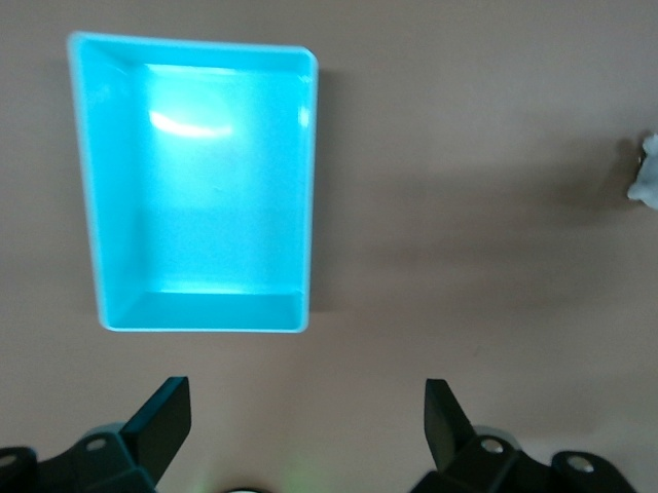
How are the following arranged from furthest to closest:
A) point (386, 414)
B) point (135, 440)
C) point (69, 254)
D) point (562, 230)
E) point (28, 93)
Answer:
1. point (386, 414)
2. point (562, 230)
3. point (69, 254)
4. point (28, 93)
5. point (135, 440)

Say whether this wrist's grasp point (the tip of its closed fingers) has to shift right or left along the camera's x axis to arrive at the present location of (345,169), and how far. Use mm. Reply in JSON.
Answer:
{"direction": "right", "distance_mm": 29}

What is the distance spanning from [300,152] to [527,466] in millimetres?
477

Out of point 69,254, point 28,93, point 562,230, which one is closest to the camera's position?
point 28,93

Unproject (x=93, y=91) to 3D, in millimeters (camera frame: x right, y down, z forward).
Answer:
(-255, -170, 421)

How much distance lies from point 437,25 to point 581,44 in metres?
0.200

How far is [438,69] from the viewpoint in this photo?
51.9 cm

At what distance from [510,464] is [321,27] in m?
0.520

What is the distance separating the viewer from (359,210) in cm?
55.9

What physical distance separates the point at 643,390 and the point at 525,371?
0.230m

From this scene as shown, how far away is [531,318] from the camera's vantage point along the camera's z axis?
0.632 meters

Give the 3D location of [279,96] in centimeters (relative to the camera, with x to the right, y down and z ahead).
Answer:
(-6.8, -19.9, 51.1)

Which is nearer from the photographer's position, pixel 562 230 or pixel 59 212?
pixel 59 212

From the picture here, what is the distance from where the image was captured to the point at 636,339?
2.171ft

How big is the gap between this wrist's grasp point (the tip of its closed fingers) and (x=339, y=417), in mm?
529

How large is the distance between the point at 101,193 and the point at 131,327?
0.524ft

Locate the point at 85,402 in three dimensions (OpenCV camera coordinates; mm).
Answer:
(-375, 230, 601)

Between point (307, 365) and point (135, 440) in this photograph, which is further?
point (307, 365)

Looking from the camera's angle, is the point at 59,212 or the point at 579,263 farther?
the point at 579,263

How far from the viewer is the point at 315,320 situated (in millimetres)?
598

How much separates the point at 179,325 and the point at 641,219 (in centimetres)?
68.4

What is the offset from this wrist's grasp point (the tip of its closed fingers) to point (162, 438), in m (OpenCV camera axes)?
(-0.044, -0.002, -0.037)

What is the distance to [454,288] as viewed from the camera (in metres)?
0.605

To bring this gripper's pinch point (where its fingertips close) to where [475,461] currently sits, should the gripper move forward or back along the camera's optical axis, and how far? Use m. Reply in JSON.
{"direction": "back", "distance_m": 0.066}

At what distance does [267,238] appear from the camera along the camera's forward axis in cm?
55.8

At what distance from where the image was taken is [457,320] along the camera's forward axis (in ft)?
2.036

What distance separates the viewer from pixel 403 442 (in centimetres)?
67.4
